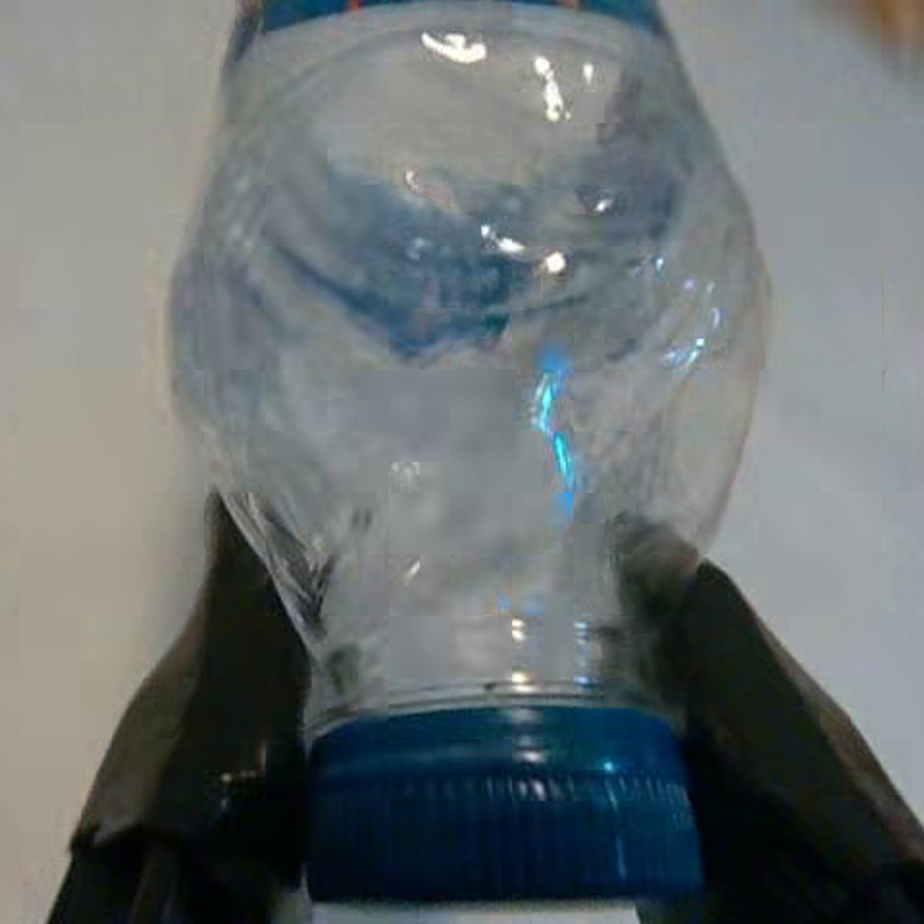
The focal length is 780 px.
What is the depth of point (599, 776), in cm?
5.9
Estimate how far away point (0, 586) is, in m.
0.182
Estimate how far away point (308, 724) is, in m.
0.067
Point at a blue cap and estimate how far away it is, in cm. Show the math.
Location: (566, 826)
Opposite edges: (311, 807), (689, 801)
Apparent size = sqrt((689 - 311)^2 + (807 - 801)^2) = 378 px
Real size: about 3.0 cm
Depth = focal length * real size / apparent size = 780 * 3.0 / 378 = 6.2 cm
